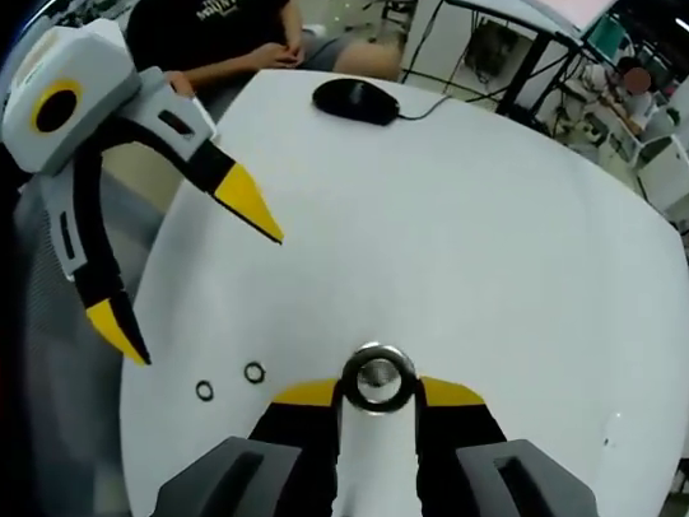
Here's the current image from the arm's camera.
### What's the straight distance from the large washer at pixel (349, 380) over to the spot at pixel (544, 298)? No need to be exact.
9 inches

### i need the depth for the spot at pixel (392, 144)
No need to be exact.
11 inches

### Calculate the distance from the spot at pixel (511, 158) to the spot at pixel (359, 483). No need to be exact.
16 inches

### is the spot at pixel (511, 158) behind the large washer at pixel (349, 380) depth-wise
(yes/no)
yes

### What depth would a depth sensor at the camera report for the spot at pixel (168, 395)? No need to be exact.
7 inches

### How much distance separates the camera from the spot at pixel (544, 298)? No need to be exact.
9 inches

### Compute the depth of the spot at pixel (349, 229) in camera coordinates. No need to be exact.
10 inches

### The spot at pixel (359, 483) is how far from the camera? No need to be exact.
7 inches

